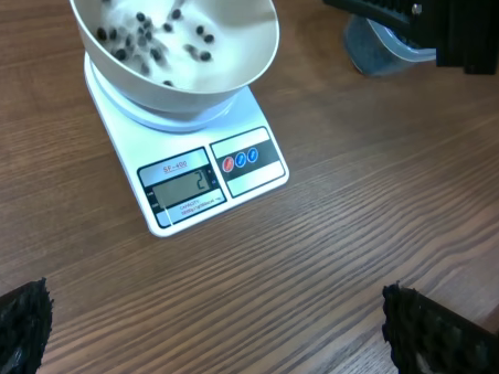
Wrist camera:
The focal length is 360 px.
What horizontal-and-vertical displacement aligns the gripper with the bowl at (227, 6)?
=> Needs 3 mm right and 68 mm up to point at the bowl at (227, 6).
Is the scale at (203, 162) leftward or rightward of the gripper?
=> Left, that's it.
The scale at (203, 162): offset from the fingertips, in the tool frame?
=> In the end effector's own frame, reaching the scale at (203, 162) takes a move of 19 mm left, 61 mm down and 229 mm forward.
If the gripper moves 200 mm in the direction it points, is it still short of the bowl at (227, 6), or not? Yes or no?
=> yes
